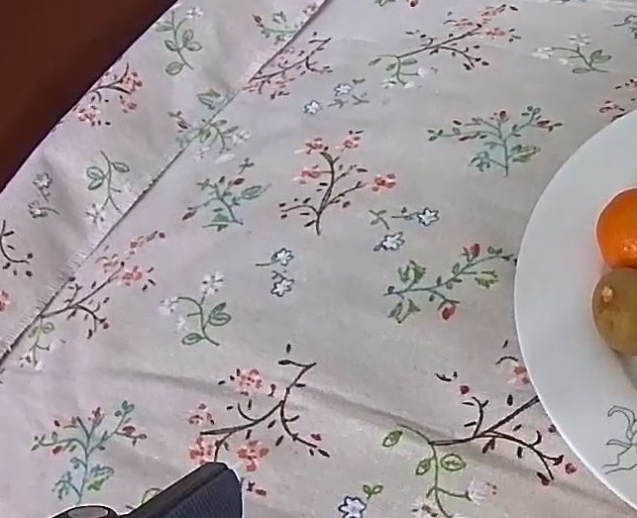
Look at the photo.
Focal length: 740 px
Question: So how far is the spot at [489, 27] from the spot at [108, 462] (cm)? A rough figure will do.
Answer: 29

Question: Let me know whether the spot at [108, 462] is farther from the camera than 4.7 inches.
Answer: yes

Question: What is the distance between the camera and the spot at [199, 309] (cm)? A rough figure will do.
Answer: 30

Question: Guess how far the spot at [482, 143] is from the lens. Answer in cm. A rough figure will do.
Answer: 32

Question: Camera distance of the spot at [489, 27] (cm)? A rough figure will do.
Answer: 38

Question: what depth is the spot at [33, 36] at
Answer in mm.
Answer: 353

